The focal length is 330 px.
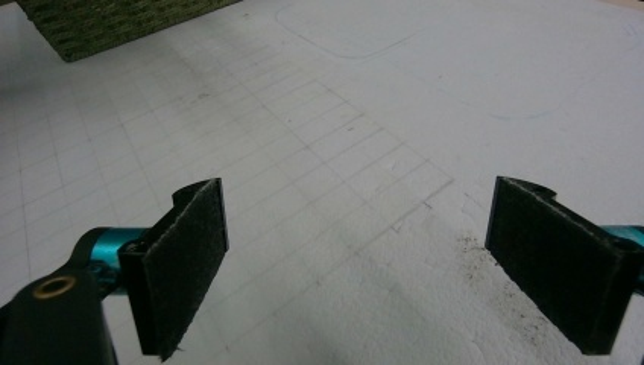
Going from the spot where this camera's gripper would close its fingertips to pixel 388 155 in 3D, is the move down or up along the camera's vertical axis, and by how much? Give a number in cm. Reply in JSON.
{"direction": "up", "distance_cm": 2.3}

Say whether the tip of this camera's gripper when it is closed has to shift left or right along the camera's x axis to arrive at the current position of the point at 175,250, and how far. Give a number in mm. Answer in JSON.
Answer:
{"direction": "left", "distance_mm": 41}

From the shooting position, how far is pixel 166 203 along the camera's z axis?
0.20 m

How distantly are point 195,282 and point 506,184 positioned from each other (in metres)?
0.09

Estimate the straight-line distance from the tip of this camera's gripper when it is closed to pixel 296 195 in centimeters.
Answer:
8.2

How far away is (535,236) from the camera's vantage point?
3.19 inches

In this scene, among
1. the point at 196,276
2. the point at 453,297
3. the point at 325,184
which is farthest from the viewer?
the point at 325,184

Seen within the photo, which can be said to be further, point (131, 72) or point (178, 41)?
point (178, 41)

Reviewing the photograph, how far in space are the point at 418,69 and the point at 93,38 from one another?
12.50 inches

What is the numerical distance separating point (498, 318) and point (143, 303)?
0.14m

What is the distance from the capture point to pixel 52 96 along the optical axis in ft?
0.96

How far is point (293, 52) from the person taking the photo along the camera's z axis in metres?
0.30

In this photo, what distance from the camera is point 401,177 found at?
19.2cm

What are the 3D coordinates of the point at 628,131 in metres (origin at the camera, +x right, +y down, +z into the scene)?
(0.183, -0.030, 0.196)

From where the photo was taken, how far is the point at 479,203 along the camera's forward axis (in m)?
0.17

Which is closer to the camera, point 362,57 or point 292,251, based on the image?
point 292,251

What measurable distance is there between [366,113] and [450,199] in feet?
0.29

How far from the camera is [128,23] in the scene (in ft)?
1.10

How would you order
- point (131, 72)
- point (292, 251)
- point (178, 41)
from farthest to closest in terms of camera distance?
point (178, 41)
point (131, 72)
point (292, 251)

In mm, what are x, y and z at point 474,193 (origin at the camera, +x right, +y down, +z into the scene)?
(83, 6, 179)

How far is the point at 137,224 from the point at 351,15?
0.28 m

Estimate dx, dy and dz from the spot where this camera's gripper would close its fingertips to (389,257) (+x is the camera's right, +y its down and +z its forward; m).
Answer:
(0.024, 0.030, 0.048)

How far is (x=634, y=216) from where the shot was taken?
0.16m

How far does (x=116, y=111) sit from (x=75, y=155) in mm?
50

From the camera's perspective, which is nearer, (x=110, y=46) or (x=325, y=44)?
(x=325, y=44)

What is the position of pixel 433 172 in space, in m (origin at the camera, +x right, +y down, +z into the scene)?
(0.065, -0.005, 0.192)

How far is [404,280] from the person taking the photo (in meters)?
0.15
